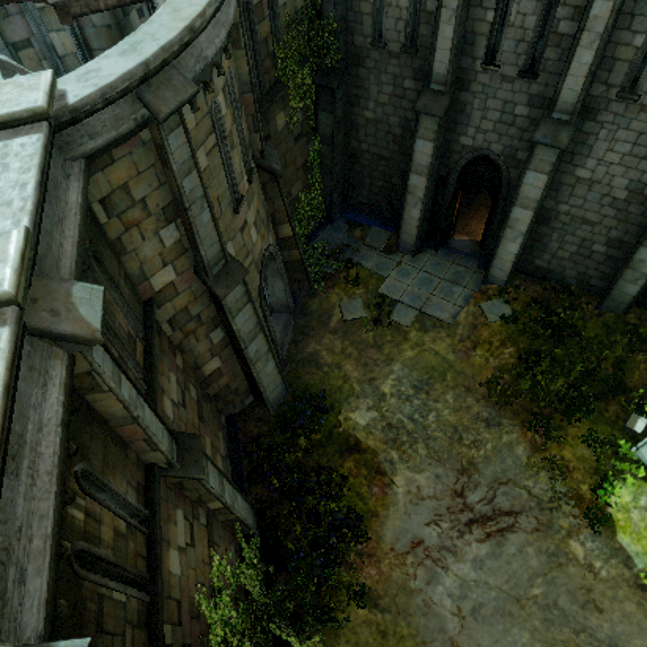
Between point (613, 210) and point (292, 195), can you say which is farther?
point (292, 195)

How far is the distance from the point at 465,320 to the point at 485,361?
163cm

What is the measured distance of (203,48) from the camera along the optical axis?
8458mm

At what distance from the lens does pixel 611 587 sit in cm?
1217

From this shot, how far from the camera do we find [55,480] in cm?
457

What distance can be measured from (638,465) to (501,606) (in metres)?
5.02

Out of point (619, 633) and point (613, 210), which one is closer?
point (619, 633)

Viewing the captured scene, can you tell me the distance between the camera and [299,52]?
1481 cm

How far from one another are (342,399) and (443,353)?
3509mm

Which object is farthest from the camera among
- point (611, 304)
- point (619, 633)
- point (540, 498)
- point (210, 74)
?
point (611, 304)

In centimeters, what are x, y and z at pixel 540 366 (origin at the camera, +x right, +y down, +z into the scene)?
(611, 127, 1530)

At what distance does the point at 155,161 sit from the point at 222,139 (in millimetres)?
2060

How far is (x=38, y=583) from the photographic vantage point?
399 centimetres

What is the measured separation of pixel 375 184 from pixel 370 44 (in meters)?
4.59

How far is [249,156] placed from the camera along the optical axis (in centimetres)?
1239

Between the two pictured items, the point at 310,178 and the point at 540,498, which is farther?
the point at 310,178

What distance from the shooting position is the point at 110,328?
799 cm

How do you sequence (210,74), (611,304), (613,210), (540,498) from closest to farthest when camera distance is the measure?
(210,74)
(540,498)
(613,210)
(611,304)

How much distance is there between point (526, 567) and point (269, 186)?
11.6m

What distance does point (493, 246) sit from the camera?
17522mm

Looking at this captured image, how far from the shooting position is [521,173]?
14511mm

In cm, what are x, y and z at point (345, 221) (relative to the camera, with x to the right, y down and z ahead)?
(71, -386, 1976)

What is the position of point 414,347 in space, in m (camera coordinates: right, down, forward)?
(2.80, 0.80, 16.54)
